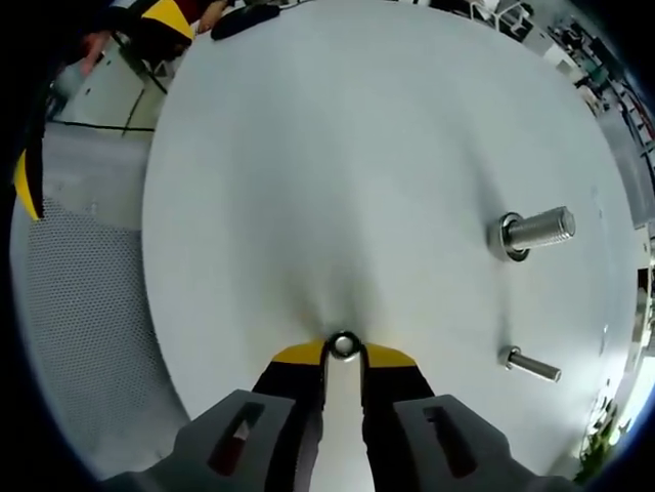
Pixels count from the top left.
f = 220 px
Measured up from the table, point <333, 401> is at zero inches.
